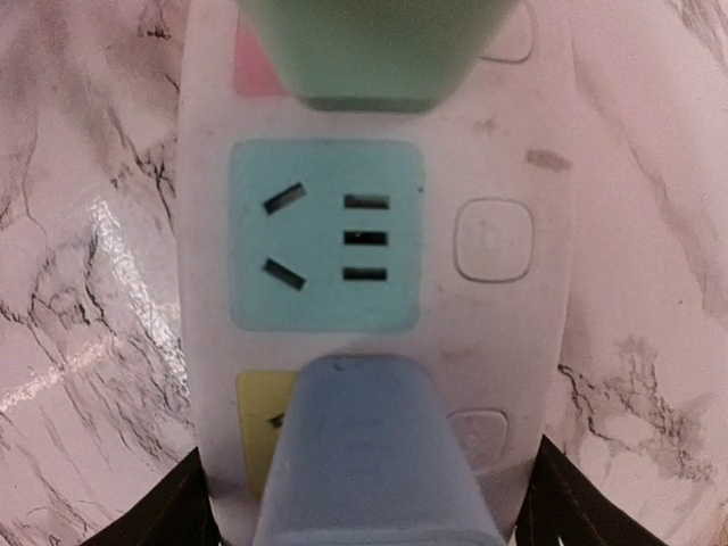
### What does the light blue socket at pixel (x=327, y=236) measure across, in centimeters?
The light blue socket at pixel (x=327, y=236): about 3.3 cm.

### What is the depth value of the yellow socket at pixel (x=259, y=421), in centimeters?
7.1 cm from the camera.

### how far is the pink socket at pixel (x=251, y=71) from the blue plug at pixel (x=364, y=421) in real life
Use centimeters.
6.1 cm or so.

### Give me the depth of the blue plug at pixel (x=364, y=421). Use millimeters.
The depth is 56 mm.

